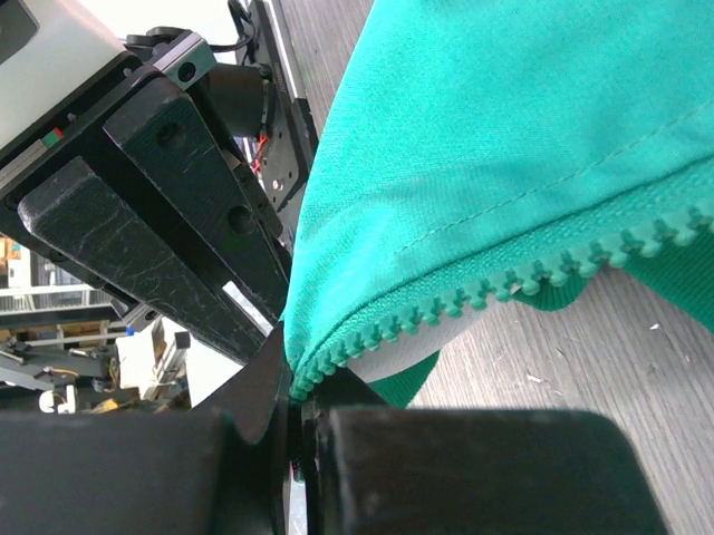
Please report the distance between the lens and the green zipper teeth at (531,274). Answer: 89mm
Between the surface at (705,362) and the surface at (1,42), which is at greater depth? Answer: the surface at (705,362)
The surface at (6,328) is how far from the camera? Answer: 3289mm
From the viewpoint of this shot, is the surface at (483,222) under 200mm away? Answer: yes
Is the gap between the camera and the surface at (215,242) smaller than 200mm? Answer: yes
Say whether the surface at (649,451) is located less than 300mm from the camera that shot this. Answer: yes
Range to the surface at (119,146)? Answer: 116mm
